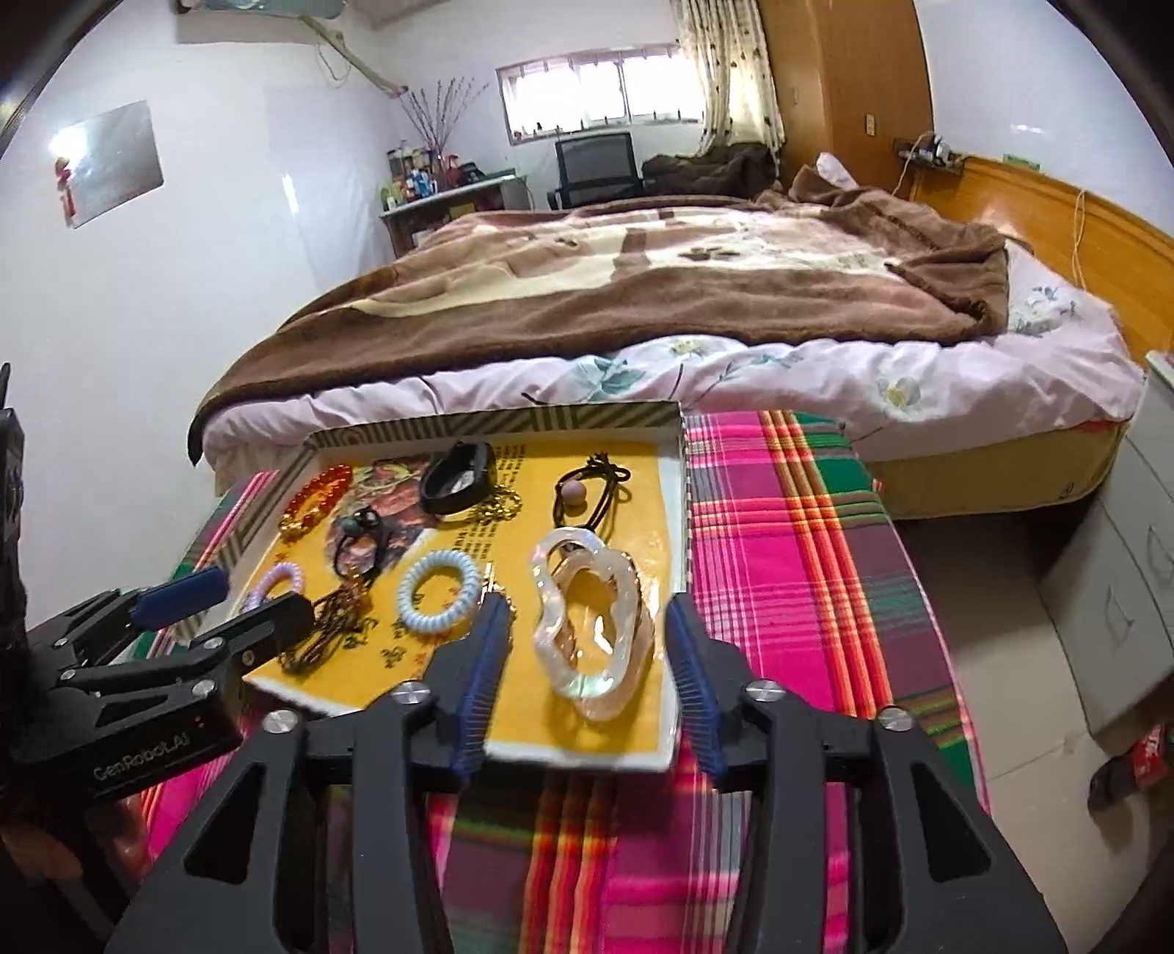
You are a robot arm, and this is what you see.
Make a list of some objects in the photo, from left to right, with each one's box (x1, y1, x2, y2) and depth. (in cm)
brown blanket: [189, 169, 1008, 462], 80.5 cm
red bead bracelet: [280, 465, 354, 543], 34.7 cm
black hair tie: [333, 506, 390, 587], 29.5 cm
light blue coil bracelet: [397, 549, 482, 635], 22.1 cm
black smart band: [420, 442, 496, 515], 32.0 cm
gold chain: [474, 486, 522, 522], 29.0 cm
black office chair: [547, 132, 644, 210], 202.0 cm
black hair tie: [553, 453, 632, 532], 29.4 cm
brown blanket: [642, 143, 778, 199], 171.5 cm

